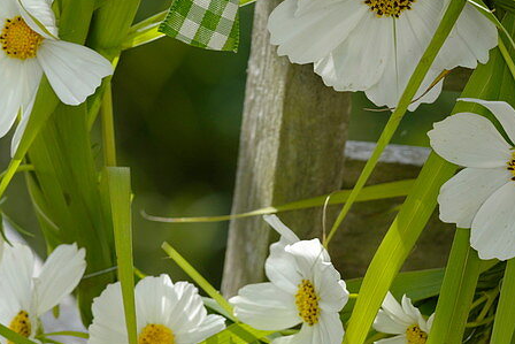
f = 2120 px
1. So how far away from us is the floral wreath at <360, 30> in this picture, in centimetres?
71.8
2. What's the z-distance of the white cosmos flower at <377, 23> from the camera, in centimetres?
71.6
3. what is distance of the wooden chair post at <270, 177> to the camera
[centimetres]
84.5
